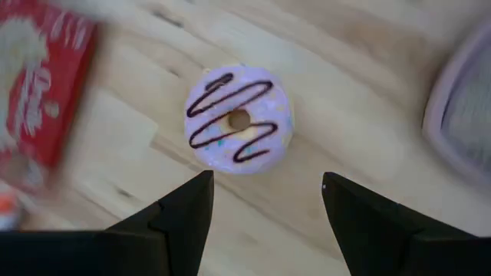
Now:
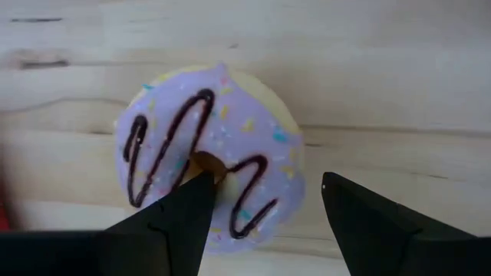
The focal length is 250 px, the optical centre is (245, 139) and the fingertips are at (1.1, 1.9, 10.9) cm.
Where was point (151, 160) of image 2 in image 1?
[213, 100]
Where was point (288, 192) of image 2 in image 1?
[277, 149]
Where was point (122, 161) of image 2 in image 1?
[200, 92]
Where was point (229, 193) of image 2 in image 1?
[247, 135]
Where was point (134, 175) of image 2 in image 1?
[198, 104]
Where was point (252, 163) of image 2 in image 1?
[269, 125]
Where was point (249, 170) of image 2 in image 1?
[265, 128]
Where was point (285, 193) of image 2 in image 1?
[275, 149]
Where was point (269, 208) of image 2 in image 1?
[263, 153]
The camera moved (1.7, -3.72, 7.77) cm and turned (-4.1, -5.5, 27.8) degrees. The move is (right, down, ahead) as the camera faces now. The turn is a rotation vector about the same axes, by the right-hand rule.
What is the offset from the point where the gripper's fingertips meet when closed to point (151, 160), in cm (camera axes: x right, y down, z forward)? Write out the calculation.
In image 1: (213, 100)
Lens distortion: small
With the camera's turn undone = (213, 100) rotated by (4.1, 5.5, -27.8) degrees = (217, 97)
Parallax in x = 217 − 151 = 66 px
Pixels from centre = 217 − 245 = -28 px
Depth = (focal length × move right − pixels from centre × move ahead) ÷ parallax = (250 × 1.7 − (-28) × 7.77) ÷ 66 = (425 − (-217.56)) ÷ 66 = 642.56 ÷ 66 = 9.7 cm
Right of the camera = (x − centre x) × depth ÷ focal length = (151 − 245) × 9.7 ÷ 250 = -3.6 cm
Down from the camera = (y − centre y) × depth ÷ focal length = (160 − 139) × 9.7 ÷ 250 = 0.8 cm
From the fingertips = (right, down, depth) − fingertips = (-3.6, 0.8, 9.7) − (1.1, 1.9, 10.9) = (-4.7, -1.1, -1.2) cm
Is that point where the fingertips would close? maybe
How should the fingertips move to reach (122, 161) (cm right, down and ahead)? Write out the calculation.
In image 1: (200, 92)
Lens distortion: small
With the camera's turn undone = (200, 92) rotated by (4.1, 5.5, -27.8) degrees = (202, 96)
Parallax in x = 202 − 122 = 80 px
Pixels from centre = 202 − 245 = -43 px
Depth = (focal length × move right − pixels from centre × move ahead) ÷ parallax = (250 × 1.7 − (-43) × 7.77) ÷ 80 = (425 − (-334.11)) ÷ 80 = 759.11 ÷ 80 = 9.5 cm
Right of the camera = (x − centre x) × depth ÷ focal length = (122 − 245) × 9.5 ÷ 250 = -4.7 cm
Down from the camera = (y − centre y) × depth ÷ focal length = (161 − 139) × 9.5 ÷ 250 = 0.8 cm
From the fingertips = (right, down, depth) − fingertips = (-4.7, 0.8, 9.5) − (1.1, 1.9, 10.9) = (-5.8, -1.1, -1.4) cm
Is that point where the fingertips would close? no
